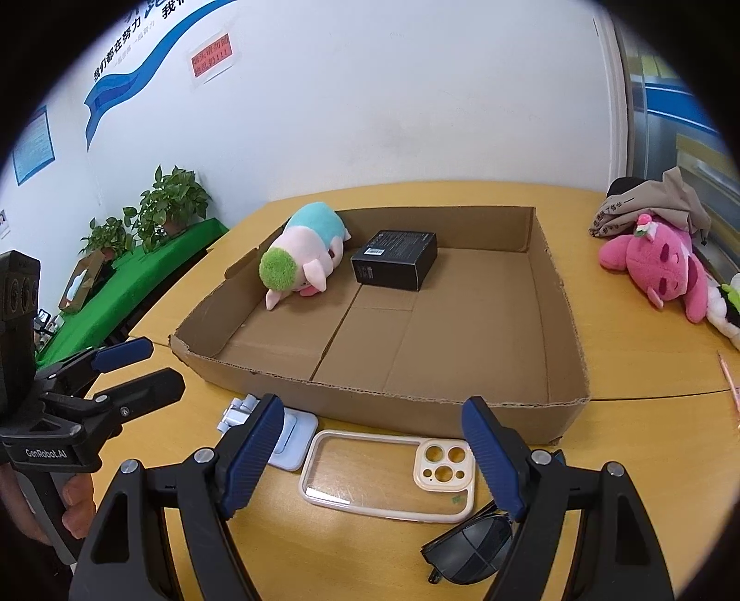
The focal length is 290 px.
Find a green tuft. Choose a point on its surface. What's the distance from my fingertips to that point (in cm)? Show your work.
Where the fingertips would meet: at (374, 398), depth ≈ 12.9 cm
Green tuft: at (278, 268), depth ≈ 36.2 cm
Ahead = object depth - fingertip depth = 36.2 - 12.9 = 23.3 cm
Right of the fingertips ≈ -12.5 cm
Down from the fingertips ≈ -10.6 cm
Straight-line distance = √(ahead² + right² + down²) = √(23.3² + (-12.5)² + (-10.6)²) = 28.5 cm
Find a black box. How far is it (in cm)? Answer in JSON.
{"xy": [397, 259], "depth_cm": 37.9}
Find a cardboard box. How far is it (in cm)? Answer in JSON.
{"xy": [371, 355], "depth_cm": 32.2}
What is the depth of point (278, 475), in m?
0.232
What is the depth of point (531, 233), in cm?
38.5
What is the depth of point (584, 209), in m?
0.550
